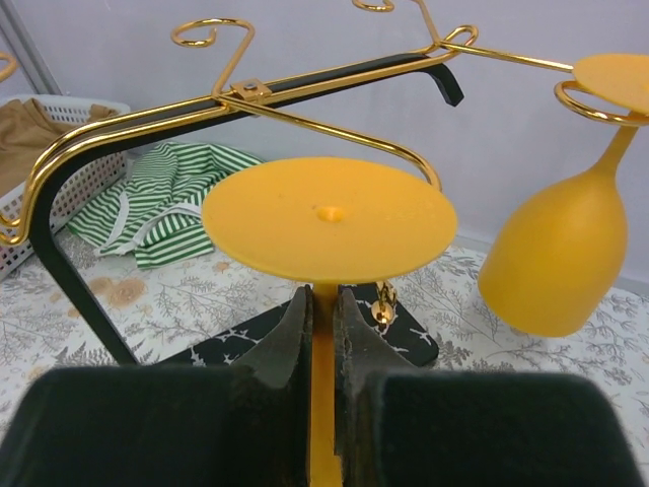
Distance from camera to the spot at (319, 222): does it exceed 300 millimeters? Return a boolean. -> False
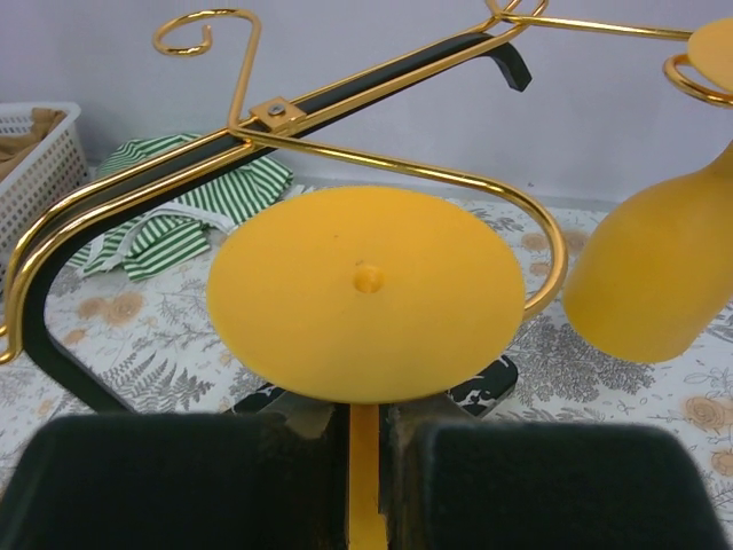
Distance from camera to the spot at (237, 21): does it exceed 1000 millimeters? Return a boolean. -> False
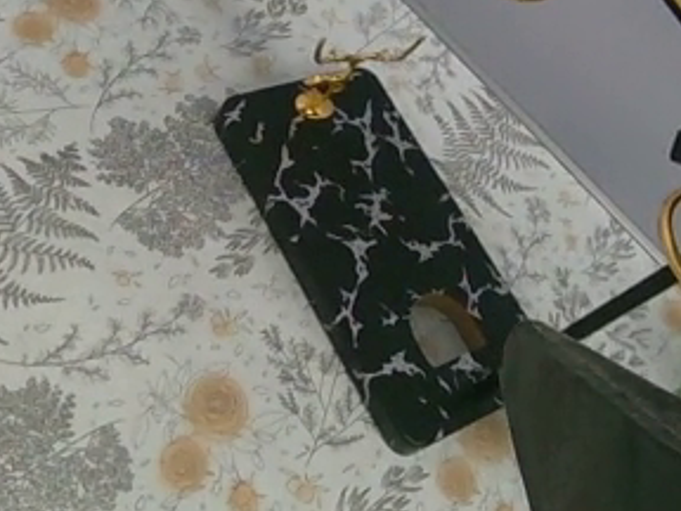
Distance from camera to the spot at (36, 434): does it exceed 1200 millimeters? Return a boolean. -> False
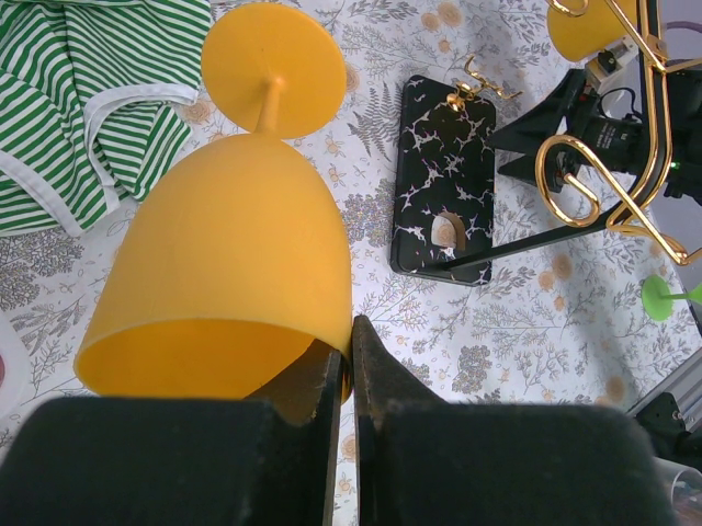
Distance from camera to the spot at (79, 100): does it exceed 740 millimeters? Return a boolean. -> False
